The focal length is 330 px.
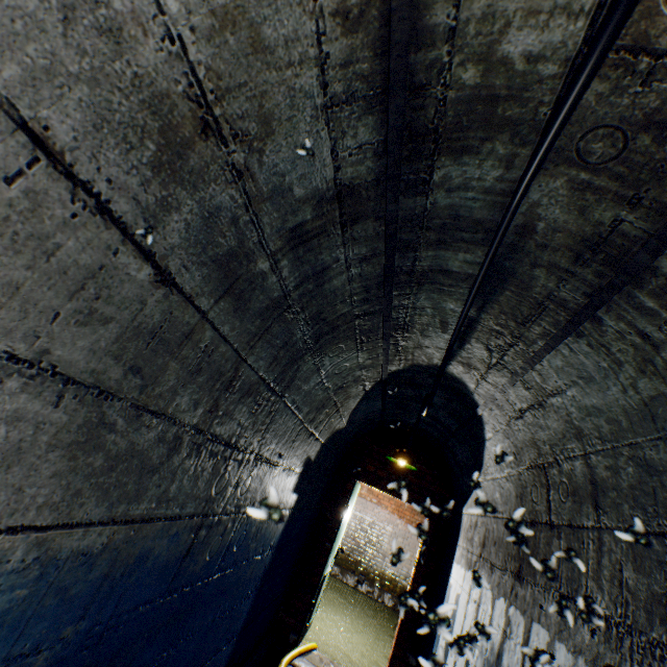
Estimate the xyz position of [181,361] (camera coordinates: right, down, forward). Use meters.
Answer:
(-0.50, 0.09, 1.09)

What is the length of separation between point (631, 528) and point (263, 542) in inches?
106

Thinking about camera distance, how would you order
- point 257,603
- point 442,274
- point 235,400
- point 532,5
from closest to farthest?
1. point 532,5
2. point 235,400
3. point 442,274
4. point 257,603

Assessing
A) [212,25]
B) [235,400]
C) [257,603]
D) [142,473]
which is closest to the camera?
[212,25]

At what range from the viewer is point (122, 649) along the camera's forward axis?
4.23 ft

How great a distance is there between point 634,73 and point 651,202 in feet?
1.17

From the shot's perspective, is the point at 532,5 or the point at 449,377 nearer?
the point at 532,5

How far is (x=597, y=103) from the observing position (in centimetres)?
87

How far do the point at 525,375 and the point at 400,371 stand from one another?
3.66ft

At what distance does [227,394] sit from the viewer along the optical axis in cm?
142

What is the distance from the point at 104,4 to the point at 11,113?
0.78 feet

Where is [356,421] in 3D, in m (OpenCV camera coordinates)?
(0.29, 1.10, 4.17)

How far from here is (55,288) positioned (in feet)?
2.22

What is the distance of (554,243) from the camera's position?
126cm

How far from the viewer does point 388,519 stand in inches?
343

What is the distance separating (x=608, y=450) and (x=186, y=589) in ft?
6.86

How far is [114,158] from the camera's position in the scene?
0.68 m

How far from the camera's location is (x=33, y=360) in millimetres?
683

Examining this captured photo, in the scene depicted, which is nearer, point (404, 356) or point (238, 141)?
point (238, 141)

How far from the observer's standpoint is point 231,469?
169 cm

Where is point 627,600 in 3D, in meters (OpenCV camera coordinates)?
(1.11, 1.01, 1.26)

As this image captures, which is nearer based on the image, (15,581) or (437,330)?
(15,581)

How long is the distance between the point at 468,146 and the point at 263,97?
2.17 feet
